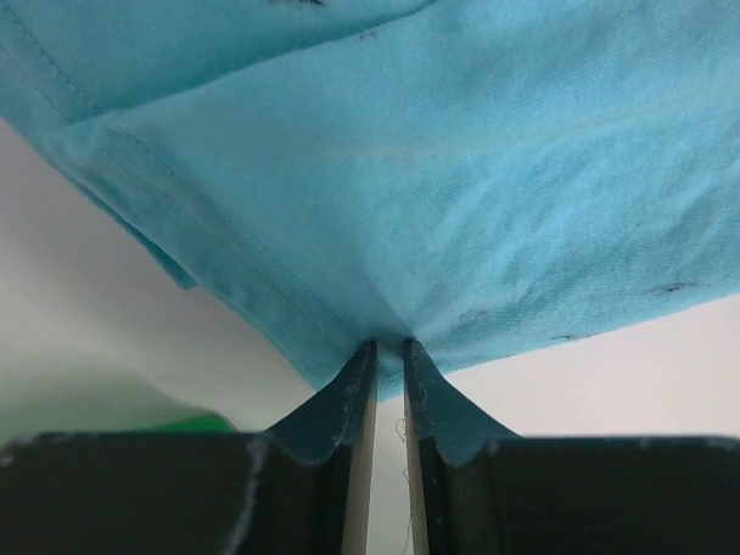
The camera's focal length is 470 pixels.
> I need to center on the turquoise cloth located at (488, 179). Shift left or right?
Right
